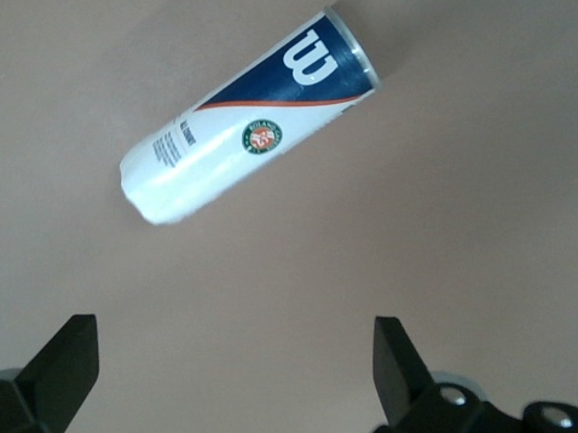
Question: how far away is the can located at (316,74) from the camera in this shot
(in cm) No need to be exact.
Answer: roughly 33 cm

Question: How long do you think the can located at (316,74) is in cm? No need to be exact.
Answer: roughly 21 cm

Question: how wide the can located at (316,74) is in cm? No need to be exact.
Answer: roughly 7 cm

